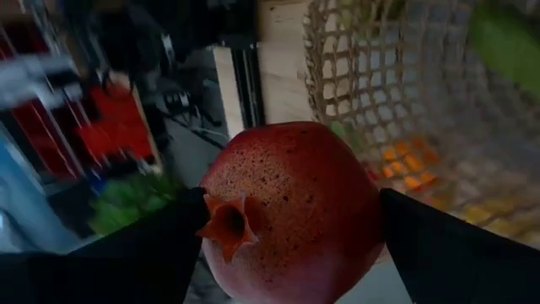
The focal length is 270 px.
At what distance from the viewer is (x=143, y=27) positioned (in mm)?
333

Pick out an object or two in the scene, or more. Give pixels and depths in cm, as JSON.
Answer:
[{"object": "red pomegranate", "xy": [291, 210], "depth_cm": 8.3}]

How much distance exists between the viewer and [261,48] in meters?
0.594

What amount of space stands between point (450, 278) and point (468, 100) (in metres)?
0.343

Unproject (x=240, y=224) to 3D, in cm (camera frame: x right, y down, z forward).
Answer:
(-1.0, 2.3, 8.9)

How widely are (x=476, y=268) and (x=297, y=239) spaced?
0.145ft

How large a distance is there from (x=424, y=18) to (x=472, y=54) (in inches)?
2.71

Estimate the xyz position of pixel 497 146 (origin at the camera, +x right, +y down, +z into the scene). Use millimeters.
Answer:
(276, -10, 330)

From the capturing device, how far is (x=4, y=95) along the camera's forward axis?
1854mm

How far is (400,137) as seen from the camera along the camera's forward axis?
1.182ft

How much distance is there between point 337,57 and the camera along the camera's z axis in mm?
307

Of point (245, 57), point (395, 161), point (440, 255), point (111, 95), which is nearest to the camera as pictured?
point (440, 255)

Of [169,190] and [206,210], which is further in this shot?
[169,190]

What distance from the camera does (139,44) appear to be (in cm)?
34.8

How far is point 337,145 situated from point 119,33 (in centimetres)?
34.7

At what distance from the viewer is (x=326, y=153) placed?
9.1cm

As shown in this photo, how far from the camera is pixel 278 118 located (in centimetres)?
65.1

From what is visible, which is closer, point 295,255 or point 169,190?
point 295,255
